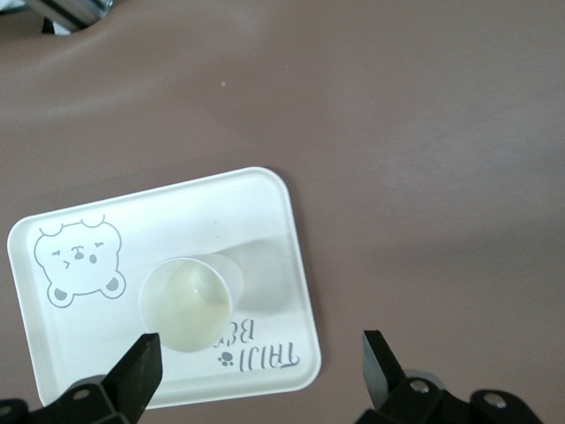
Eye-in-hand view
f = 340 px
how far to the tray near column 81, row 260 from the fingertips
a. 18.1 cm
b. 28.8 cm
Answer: b
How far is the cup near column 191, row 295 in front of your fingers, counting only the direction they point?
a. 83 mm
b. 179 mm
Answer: b
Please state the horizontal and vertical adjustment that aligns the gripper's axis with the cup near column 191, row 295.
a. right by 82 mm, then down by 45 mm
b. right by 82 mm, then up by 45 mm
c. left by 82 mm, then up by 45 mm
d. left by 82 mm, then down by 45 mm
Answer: d
